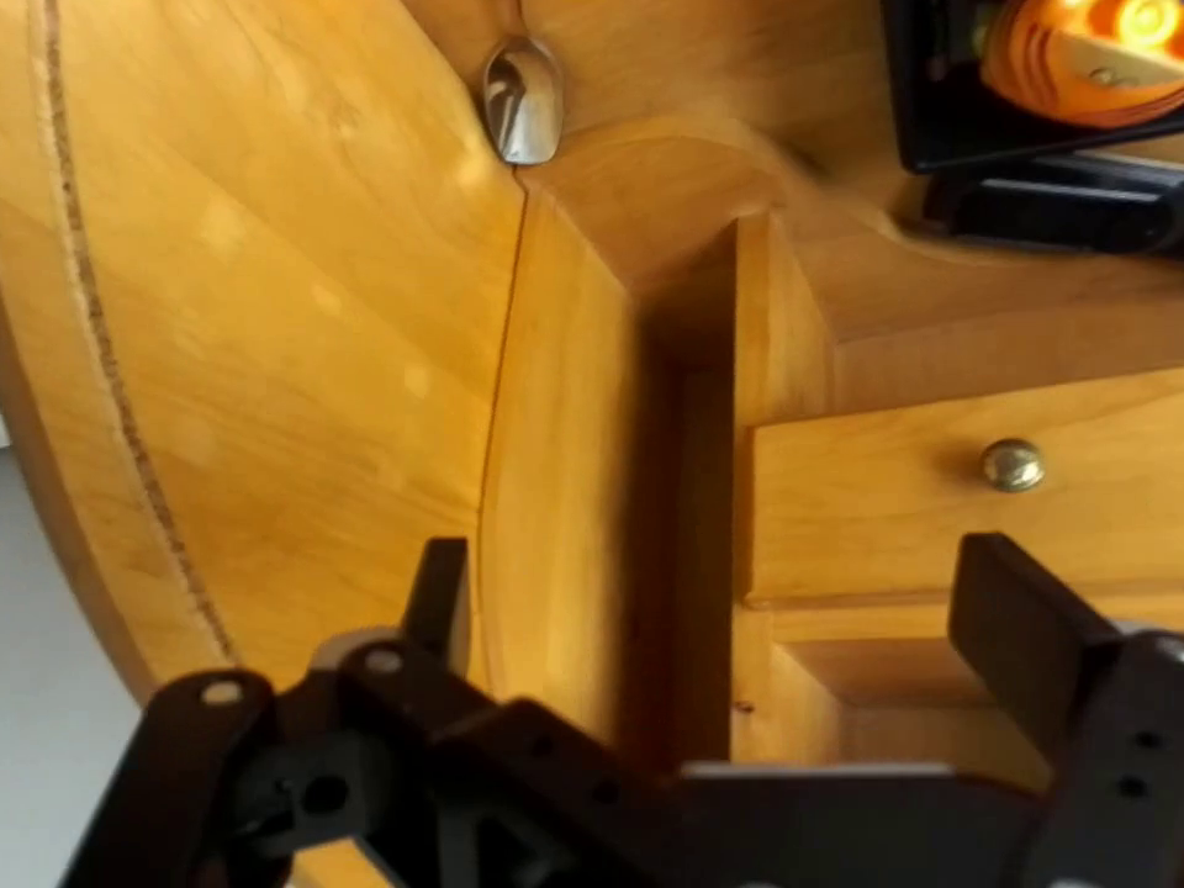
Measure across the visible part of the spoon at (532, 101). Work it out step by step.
Real span ~ 3.9 cm
Edges: (482, 101), (563, 101)
Span in the image = 563 - 482 = 81 px
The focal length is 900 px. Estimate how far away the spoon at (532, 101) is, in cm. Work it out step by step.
Distance = focal length * real span / span in the image = 900 * 3.9 / 81 = 43.3 cm
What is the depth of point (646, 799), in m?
0.083
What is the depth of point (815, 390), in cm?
50.9
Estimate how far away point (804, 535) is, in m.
0.367
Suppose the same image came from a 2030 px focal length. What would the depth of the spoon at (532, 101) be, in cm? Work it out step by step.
Distance = focal length * real span / span in the image = 2030 * 3.9 / 81 = 97.7 cm
